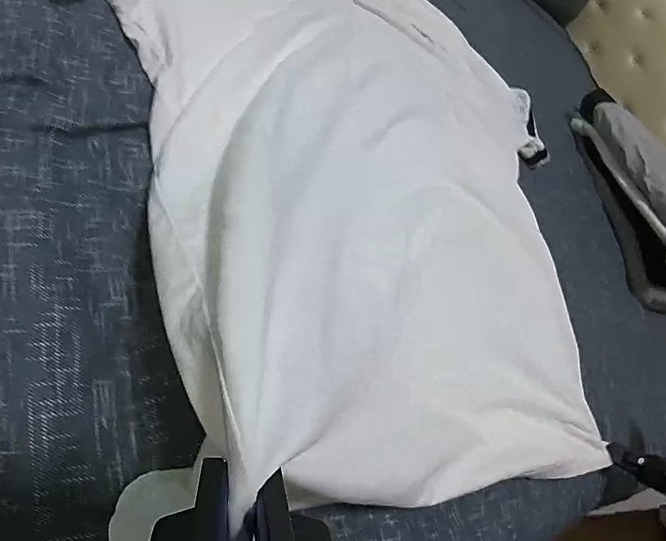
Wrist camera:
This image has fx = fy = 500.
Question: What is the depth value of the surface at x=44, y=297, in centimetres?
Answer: 17 centimetres

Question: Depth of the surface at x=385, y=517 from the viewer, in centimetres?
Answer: 23 centimetres

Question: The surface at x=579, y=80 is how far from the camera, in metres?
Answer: 0.97 metres

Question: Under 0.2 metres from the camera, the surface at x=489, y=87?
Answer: no

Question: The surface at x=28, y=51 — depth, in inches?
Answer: 8 inches

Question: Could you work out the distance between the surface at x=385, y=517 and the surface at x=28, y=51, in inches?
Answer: 12 inches

